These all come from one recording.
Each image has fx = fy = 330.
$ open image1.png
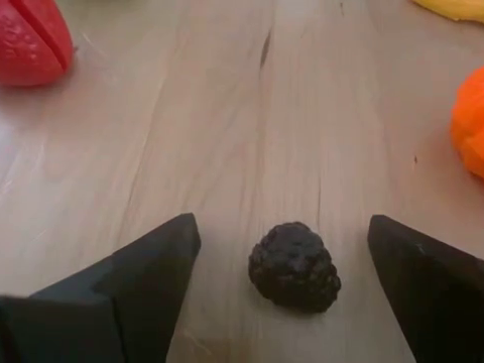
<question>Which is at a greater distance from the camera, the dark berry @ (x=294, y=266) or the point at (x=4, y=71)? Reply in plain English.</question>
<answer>The point at (x=4, y=71) is further away.</answer>
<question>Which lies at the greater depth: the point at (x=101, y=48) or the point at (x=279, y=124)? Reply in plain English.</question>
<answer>That would be the point at (x=101, y=48).</answer>
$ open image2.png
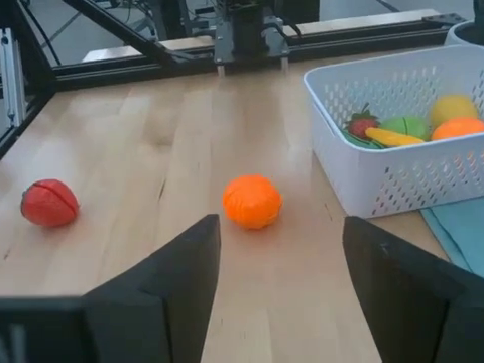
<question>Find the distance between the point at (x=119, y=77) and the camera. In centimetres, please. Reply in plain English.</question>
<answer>It's about 57.1 centimetres away.</answer>
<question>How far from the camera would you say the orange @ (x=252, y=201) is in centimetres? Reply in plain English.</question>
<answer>28.2 centimetres, roughly.</answer>
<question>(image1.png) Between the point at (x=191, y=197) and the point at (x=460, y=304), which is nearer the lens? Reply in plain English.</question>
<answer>It looks like the point at (x=460, y=304) is nearer.</answer>
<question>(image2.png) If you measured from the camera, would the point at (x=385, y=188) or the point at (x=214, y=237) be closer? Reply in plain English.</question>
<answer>The point at (x=214, y=237) is closer to the camera.</answer>
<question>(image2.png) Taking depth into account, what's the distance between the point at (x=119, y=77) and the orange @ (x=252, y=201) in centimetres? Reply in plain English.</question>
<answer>Around 41.4 centimetres, point to point.</answer>
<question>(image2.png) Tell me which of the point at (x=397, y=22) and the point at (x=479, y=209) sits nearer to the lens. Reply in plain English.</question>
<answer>Pretty sure it's the point at (x=479, y=209).</answer>
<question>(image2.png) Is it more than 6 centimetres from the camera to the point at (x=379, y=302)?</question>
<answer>yes</answer>
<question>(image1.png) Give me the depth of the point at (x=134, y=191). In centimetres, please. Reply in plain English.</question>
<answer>Roughly 12.1 centimetres from the viewpoint.</answer>
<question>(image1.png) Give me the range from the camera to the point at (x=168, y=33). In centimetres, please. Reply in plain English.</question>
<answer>Its depth is about 16.3 centimetres.</answer>
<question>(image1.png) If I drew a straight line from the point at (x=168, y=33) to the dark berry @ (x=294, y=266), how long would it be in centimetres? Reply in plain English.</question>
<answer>Best guess: 13.2 centimetres.</answer>
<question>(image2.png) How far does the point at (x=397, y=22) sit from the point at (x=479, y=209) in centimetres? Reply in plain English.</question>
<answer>Just about 45.3 centimetres.</answer>
